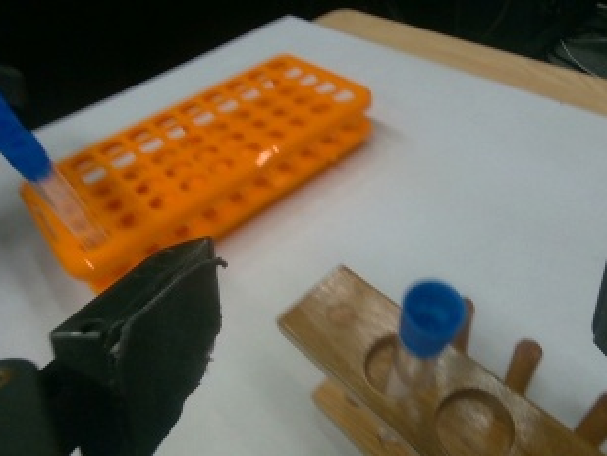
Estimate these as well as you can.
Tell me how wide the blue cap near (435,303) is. Approx. 1.5 cm
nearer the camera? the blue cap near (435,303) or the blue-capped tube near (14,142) The blue cap
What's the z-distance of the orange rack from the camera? Approx. 28.4 cm
